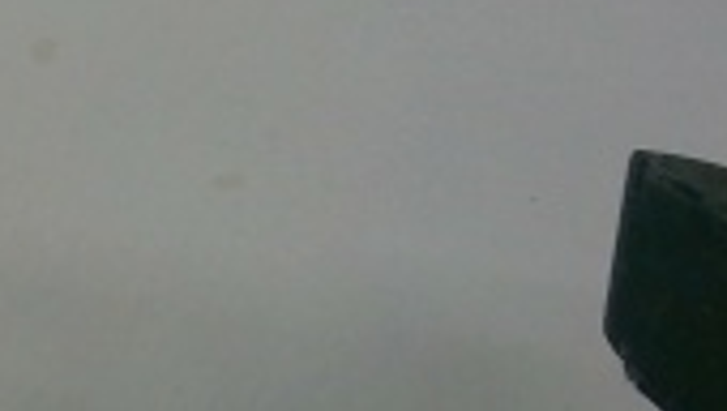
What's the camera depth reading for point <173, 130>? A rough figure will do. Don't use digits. Nineteen centimetres
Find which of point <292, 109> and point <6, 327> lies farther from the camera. Point <292, 109>
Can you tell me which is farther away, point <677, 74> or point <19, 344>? Point <677, 74>
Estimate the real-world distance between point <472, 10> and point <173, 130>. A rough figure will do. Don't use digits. Seven centimetres
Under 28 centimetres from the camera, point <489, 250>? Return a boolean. True
